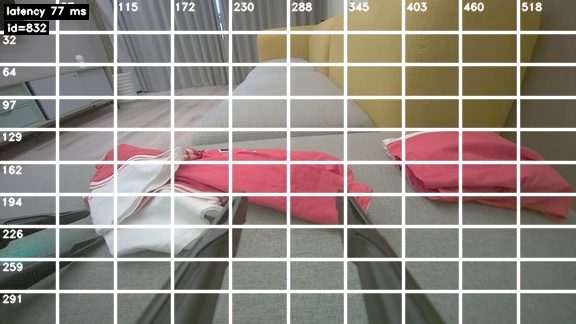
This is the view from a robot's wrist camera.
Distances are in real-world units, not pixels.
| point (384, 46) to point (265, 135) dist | 411 mm |
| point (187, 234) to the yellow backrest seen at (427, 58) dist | 580 mm |
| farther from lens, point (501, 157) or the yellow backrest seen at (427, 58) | The yellow backrest seen at (427, 58) |
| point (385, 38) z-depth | 591 mm |
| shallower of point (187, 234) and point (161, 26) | Point (187, 234) |
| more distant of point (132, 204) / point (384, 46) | Point (384, 46) |
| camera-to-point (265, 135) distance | 605 mm |
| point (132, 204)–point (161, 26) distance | 3931 mm |
